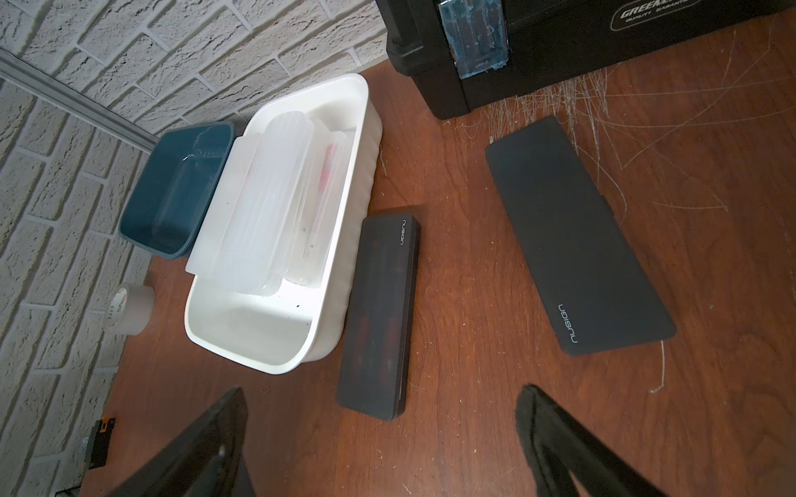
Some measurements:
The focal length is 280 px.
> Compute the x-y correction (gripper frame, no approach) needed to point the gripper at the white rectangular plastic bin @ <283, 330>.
left by 137 mm, then down by 176 mm
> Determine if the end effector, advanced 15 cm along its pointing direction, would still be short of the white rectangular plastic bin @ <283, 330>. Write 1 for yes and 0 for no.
1
